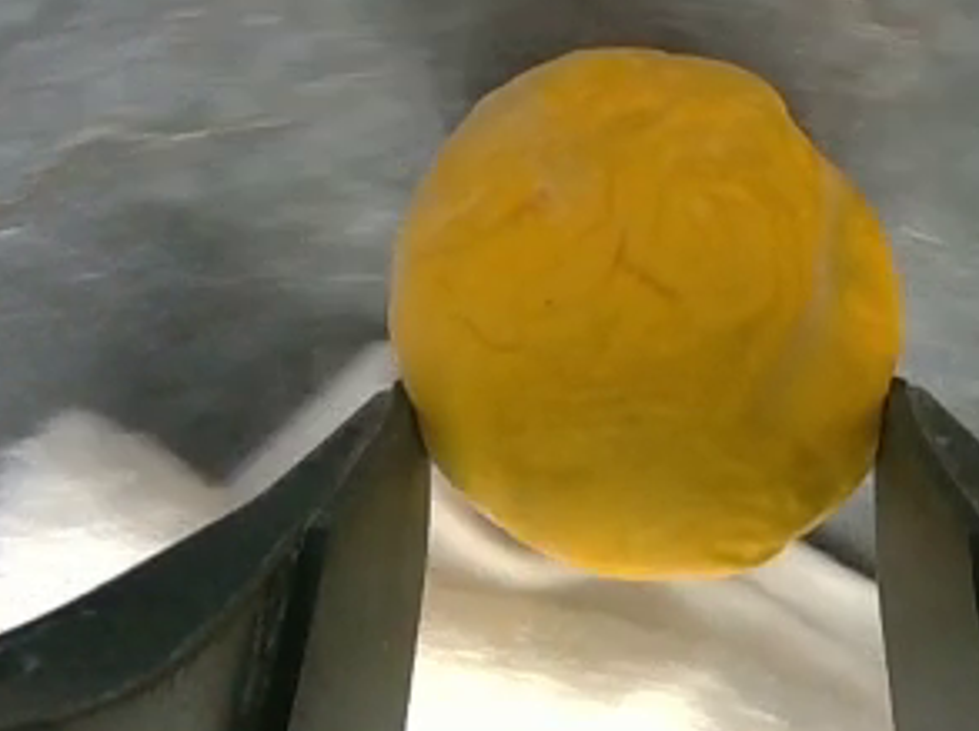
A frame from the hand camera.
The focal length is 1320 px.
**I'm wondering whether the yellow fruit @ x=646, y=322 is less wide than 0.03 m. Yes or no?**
No

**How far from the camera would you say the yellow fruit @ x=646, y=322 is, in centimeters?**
Approximately 13.0 cm

